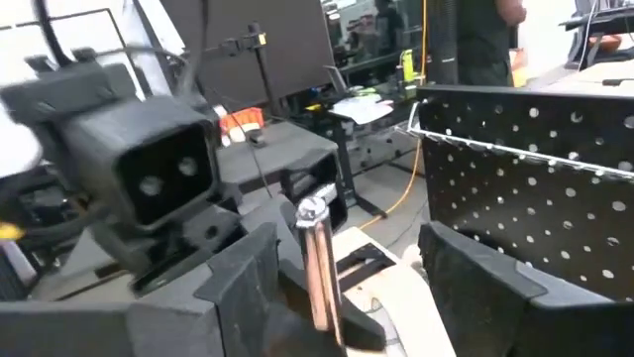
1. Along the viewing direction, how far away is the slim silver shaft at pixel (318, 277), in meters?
Estimated at 0.111 meters.
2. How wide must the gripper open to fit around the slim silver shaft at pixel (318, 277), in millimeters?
My estimate is 10 millimeters.
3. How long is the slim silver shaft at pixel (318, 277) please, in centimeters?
It measures roughly 4.7 centimeters.
